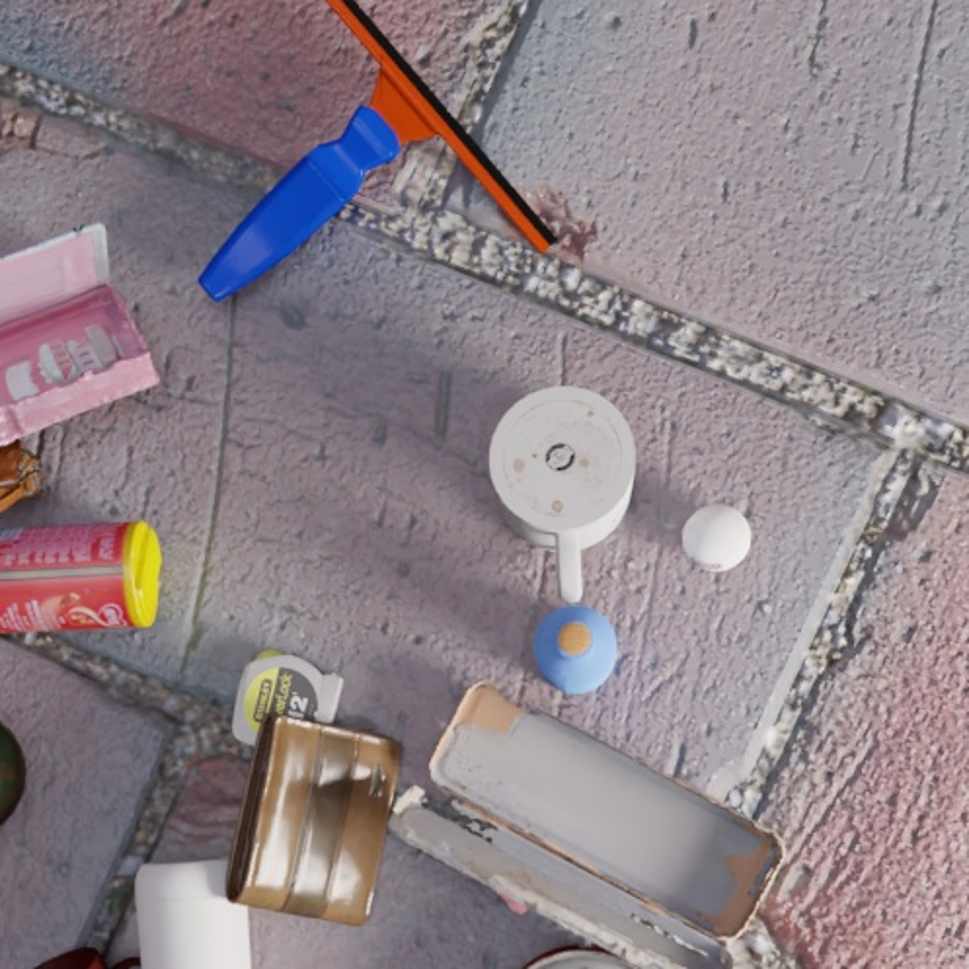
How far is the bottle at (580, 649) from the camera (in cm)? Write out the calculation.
Edges: (575, 603), (575, 695)
Physical size ~ 5.3 cm
Size in the image = 695 - 603 = 92 px
Focal length ~ 1790 px
Depth = focal length * physical size / size in the image = 1790 * 5.3 / 92 = 103.1 cm
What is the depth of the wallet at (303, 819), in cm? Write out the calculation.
Edges: (334, 724), (294, 915)
Physical size ~ 11.9 cm
Size in the image = sqrt((334 - 294)**2 + (915 - 724)**2) = 195 px
Depth = focal length * physical size / size in the image = 1790 * 11.9 / 195 = 109.2 cm
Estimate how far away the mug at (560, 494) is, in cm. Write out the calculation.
Edges: (566, 385), (566, 603)
Physical size ~ 13.0 cm
Size in the image = 603 - 385 = 218 px
Depth = focal length * physical size / size in the image = 1790 * 13.0 / 218 = 106.7 cm
